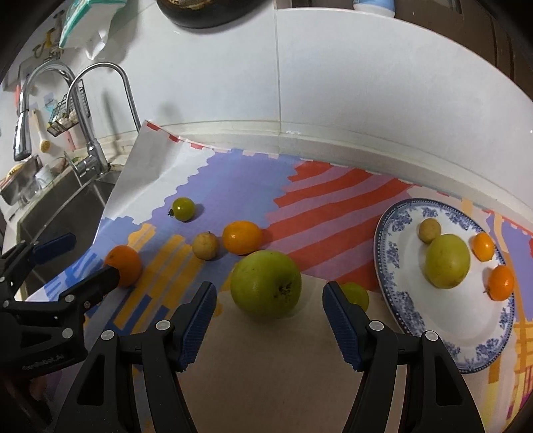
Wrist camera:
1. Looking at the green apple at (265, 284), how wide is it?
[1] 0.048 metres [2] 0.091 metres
1
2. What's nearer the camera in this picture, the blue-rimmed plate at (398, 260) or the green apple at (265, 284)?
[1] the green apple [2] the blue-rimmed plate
1
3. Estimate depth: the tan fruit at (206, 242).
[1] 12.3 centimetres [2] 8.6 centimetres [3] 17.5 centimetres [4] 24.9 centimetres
3
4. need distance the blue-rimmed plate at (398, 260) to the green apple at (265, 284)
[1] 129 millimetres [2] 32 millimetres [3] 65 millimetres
1
